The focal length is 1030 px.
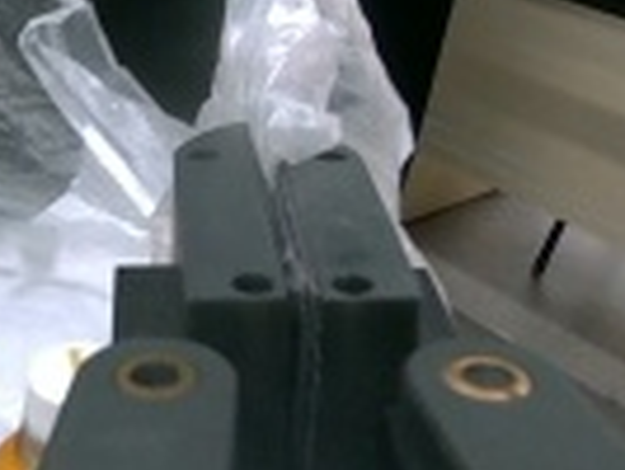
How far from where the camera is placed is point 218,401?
66mm

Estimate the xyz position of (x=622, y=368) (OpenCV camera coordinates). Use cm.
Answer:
(54.6, 23.6, 195.8)

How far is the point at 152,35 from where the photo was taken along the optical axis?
1.745m

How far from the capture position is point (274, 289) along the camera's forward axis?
8.3 cm

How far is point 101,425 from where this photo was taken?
62mm

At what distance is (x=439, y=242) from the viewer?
2.291m

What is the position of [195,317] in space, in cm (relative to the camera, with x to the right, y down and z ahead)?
(-1.0, 0.6, 8.2)

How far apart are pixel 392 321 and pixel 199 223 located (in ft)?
0.071

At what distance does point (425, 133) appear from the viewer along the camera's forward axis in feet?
6.594

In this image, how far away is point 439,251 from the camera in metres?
2.265

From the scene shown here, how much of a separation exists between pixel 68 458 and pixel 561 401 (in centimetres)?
3.2

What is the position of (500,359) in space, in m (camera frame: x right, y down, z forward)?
(0.013, 0.008, 0.074)

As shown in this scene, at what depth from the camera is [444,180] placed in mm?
2339

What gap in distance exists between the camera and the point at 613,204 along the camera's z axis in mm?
1761
